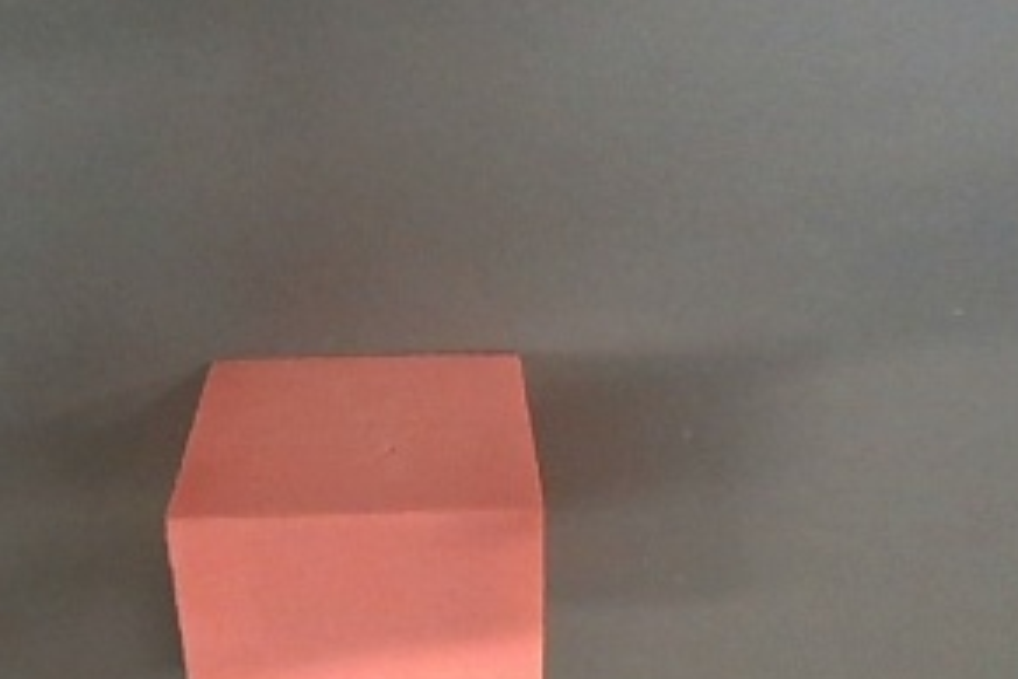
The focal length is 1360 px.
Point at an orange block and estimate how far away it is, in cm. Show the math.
Position in the image: (358, 495)
Endpoints: (177, 580), (541, 570)
Apparent span = √((541 - 177)² + (580 - 570)²) = 364 px
Physical span ≈ 6.1 cm
Distance from the camera = focal length × physical span / apparent span = 1360 × 6.1 / 364 = 22.8 cm
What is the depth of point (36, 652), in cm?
30.2
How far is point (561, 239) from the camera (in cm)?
26.3
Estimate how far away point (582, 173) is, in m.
0.257
